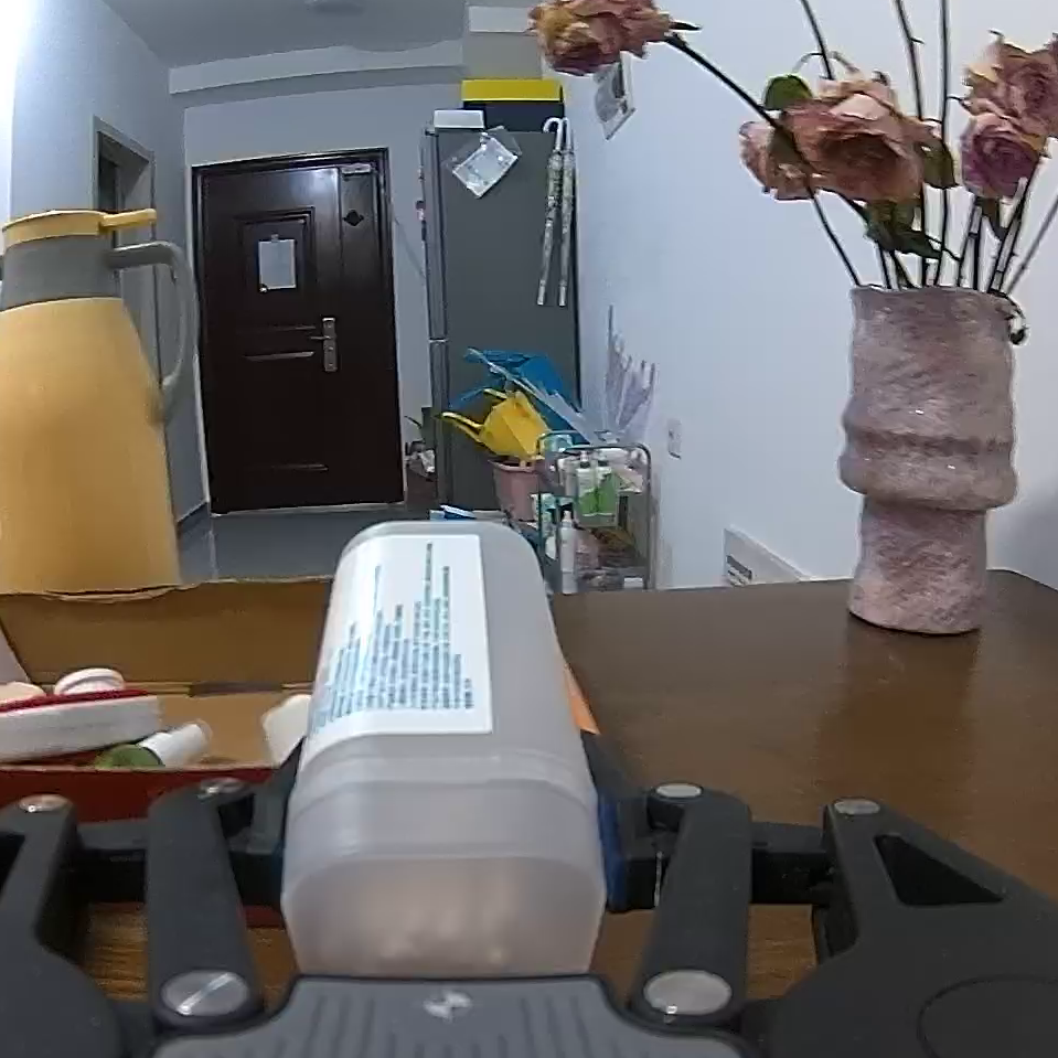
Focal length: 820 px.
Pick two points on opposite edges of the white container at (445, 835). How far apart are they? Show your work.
True size ≈ 3.5 cm
Edge pixels: (303, 750), (581, 750)
Size in the image = 581 - 303 = 278 px
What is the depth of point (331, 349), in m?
4.652
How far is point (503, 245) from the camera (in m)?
2.930
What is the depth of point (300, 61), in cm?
399.5
